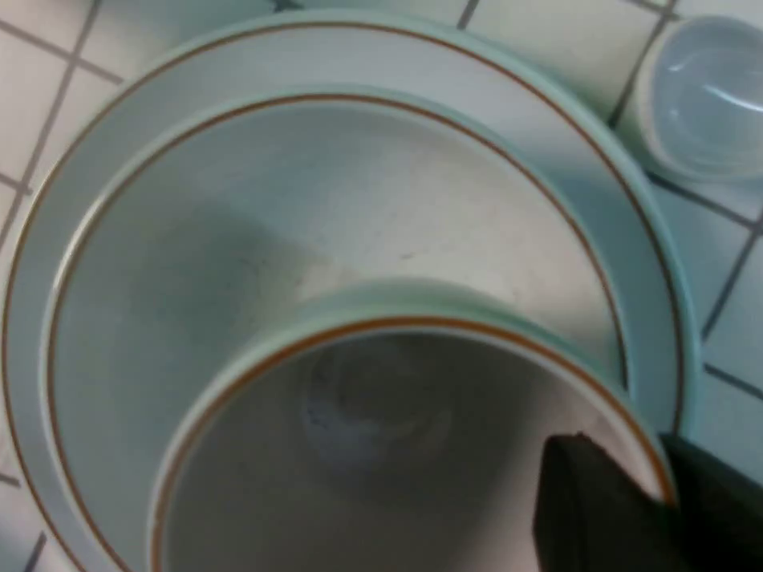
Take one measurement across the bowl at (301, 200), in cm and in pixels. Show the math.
Physical span ≈ 15.2 cm
Edges: (42, 396), (553, 187)
Span in the image = √((553 − 42)² + (396 − 187)²) = 552 px
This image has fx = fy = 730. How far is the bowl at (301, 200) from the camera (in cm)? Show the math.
Distance = focal length × physical span / span in the image = 730 × 15.2 / 552 = 20.1 cm
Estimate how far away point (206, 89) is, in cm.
19.6
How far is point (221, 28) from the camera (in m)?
0.195
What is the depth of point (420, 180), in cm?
20.0
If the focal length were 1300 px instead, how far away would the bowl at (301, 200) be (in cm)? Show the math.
Distance = focal length × physical span / span in the image = 1300 × 15.2 / 552 = 35.8 cm
